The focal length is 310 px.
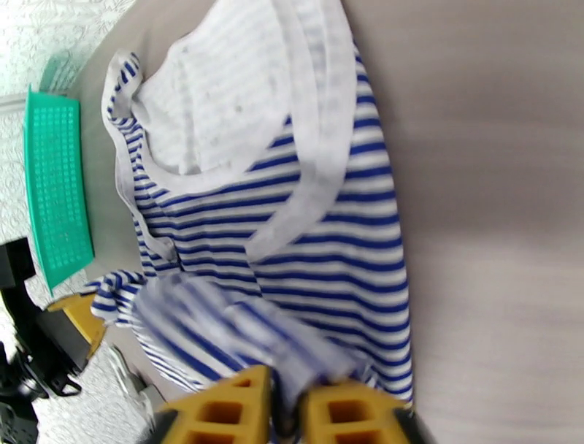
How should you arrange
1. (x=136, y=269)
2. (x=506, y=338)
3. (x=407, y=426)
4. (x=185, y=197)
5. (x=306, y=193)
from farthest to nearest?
(x=136, y=269), (x=185, y=197), (x=306, y=193), (x=506, y=338), (x=407, y=426)

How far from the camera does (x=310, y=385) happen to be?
7.4 centimetres

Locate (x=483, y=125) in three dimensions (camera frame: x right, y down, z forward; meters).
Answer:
(0.072, -0.037, 0.093)

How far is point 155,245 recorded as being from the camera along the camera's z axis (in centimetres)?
23.3

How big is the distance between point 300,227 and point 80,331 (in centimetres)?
19.2

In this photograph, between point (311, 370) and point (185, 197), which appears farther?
point (185, 197)

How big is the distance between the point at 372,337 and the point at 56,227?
46.3 cm

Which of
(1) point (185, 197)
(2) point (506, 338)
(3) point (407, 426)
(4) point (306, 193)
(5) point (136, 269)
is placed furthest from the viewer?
(5) point (136, 269)

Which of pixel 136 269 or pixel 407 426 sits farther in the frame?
pixel 136 269

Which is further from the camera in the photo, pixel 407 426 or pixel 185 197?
pixel 185 197

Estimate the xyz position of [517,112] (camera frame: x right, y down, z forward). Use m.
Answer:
(0.084, -0.041, 0.083)

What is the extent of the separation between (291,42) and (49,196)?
426 mm

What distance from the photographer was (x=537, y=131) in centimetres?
7.9

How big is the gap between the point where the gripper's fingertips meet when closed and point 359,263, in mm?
60

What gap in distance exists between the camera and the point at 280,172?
156 millimetres

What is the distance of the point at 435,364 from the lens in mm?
123

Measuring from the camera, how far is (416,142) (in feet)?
0.367

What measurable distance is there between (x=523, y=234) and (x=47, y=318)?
30.9 cm

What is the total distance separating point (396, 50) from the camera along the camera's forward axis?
4.17 inches

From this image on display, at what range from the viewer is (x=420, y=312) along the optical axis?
0.125 m

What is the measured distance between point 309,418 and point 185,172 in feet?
0.609

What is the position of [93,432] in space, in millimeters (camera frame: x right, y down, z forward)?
(-576, 601, 564)

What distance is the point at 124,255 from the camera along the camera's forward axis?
1.082ft

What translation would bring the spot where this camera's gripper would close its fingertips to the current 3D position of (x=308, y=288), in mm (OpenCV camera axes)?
(6, -16, 68)

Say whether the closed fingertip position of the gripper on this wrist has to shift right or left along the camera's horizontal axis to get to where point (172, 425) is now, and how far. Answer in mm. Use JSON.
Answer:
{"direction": "left", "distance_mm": 29}

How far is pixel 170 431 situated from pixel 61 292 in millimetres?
732

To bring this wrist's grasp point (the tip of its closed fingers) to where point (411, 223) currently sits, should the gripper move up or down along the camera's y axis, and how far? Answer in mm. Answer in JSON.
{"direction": "up", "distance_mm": 49}
